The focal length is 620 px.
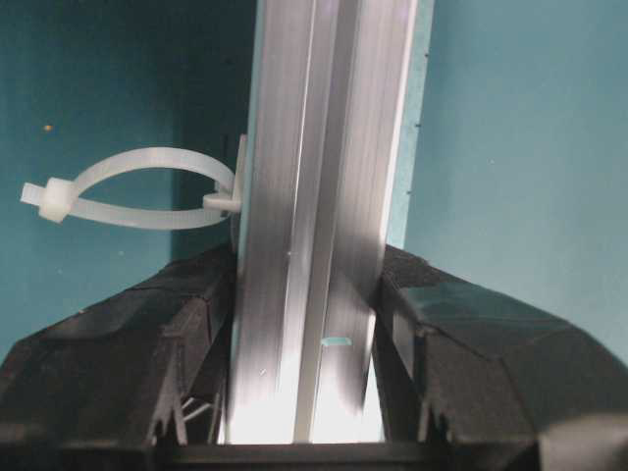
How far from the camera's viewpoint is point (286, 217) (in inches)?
4.35

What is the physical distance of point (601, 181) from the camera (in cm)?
16.8

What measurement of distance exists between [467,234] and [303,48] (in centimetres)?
9.1

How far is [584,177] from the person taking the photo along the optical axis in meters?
0.17

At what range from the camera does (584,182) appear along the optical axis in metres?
0.17

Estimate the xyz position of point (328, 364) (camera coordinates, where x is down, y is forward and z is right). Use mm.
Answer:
(25, 118, 5)

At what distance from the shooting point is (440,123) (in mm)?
166

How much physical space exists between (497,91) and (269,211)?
8.4 centimetres

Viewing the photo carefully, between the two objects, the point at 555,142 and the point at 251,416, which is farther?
the point at 555,142

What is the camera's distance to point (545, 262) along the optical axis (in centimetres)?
17.7

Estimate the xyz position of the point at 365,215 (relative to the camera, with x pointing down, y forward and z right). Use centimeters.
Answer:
(-0.3, 11.2, 1.1)

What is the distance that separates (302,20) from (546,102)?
0.286 feet

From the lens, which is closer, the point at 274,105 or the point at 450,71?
the point at 274,105

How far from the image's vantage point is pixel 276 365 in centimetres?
11.7

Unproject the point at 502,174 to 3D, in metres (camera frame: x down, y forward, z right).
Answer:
(-0.016, 0.170, 0.055)

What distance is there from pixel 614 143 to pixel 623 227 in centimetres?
2.4

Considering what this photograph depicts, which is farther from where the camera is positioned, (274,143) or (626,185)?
(626,185)

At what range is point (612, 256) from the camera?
17.5 centimetres

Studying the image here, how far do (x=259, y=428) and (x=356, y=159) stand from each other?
55 millimetres

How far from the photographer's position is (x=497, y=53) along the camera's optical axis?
159 millimetres
